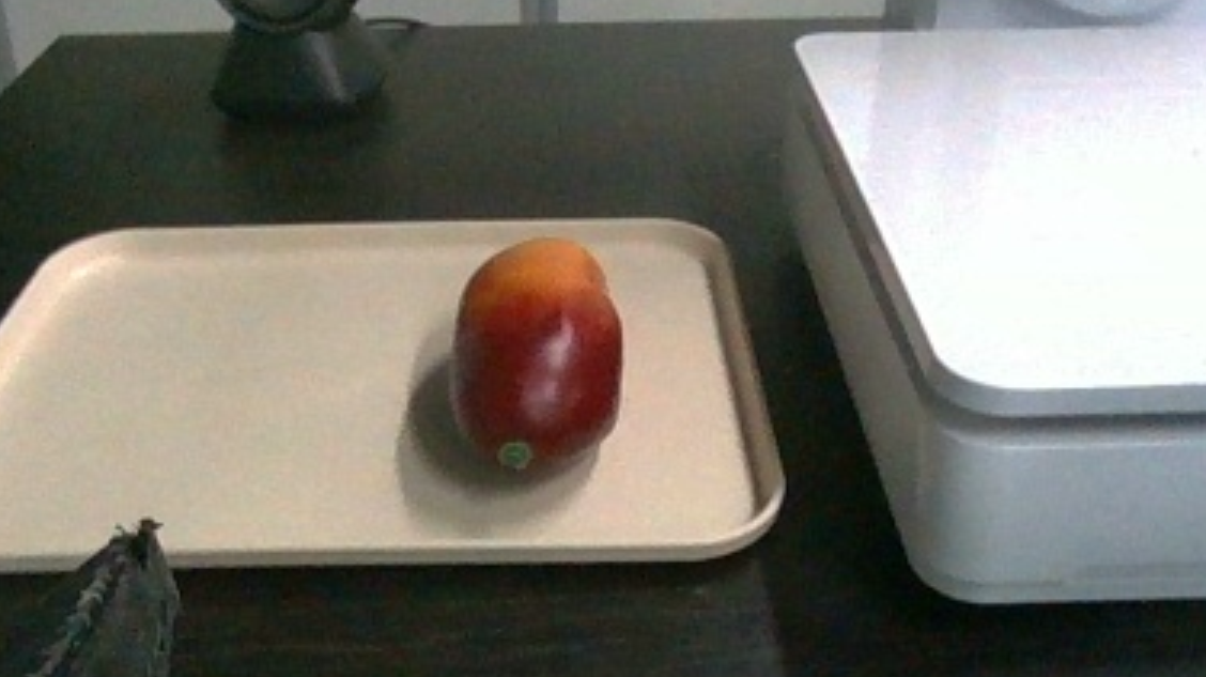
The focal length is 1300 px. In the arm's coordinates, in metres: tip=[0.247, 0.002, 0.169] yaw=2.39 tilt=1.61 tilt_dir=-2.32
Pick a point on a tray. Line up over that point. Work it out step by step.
Tray: at (168, 399)
Going straight down, the gripper lands: below the picture
Error right in the picture ≈ -0.166 m
Error up in the picture ≈ 0.340 m
Picture right, in the arm's axes = (cos(yaw), sin(yaw)) = (cos(2.39), sin(2.39)) = (-0.731, 0.683)
Picture up, in the arm's axes = (-sin(yaw), cos(yaw)) = (-0.683, -0.731)
Move = error right × picture right + error up × picture up = -0.166 × (-0.731, 0.683) + 0.340 × (-0.683, -0.731) = (-0.111, -0.362) m
Target = tip + move = (0.247, 0.002) + (-0.111, -0.362) = (0.136, -0.360) m
Length of the move = √((-0.111)² + (-0.362)²) = 0.379 m
Lined up before moving (within 0.02 m)? 0.379 ≥ 0.02, so no
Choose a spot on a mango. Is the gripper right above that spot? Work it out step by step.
Mango: at (540, 351)
Going straight down, the gripper lands: below the picture
Error right in the picture ≈ -0.021 m
Error up in the picture ≈ 0.289 m
Picture right, in the arm's axes = (cos(yaw), sin(yaw)) = (cos(2.39), sin(2.39)) = (-0.731, 0.683)
Picture up, in the arm's axes = (-sin(yaw), cos(yaw)) = (-0.683, -0.731)
Move = error right × picture right + error up × picture up = -0.021 × (-0.731, 0.683) + 0.289 × (-0.683, -0.731) = (-0.182, -0.226) m
Target = tip + move = (0.247, 0.002) + (-0.182, -0.226) = (0.065, -0.224) m
Length of the move = √((-0.182)² + (-0.226)²) = 0.290 m
Lined up (within 0.02 m)? 0.290 ≥ 0.02, so no
